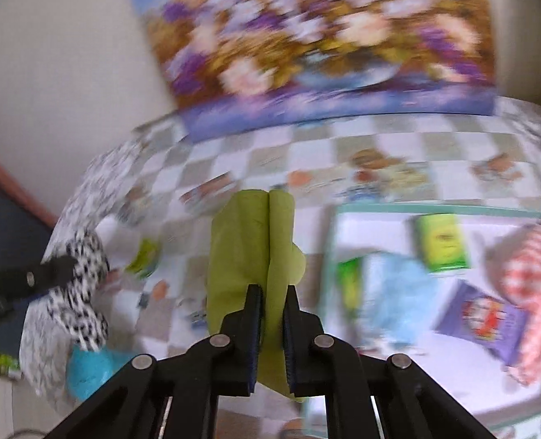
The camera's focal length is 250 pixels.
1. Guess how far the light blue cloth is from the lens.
Along the camera's viewing axis, the light blue cloth is 181 millimetres out.
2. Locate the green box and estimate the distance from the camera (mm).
(x=444, y=242), 206 millimetres
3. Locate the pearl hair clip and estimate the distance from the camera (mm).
No pearl hair clip in view, so I can't say.
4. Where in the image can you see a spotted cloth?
(x=89, y=265)
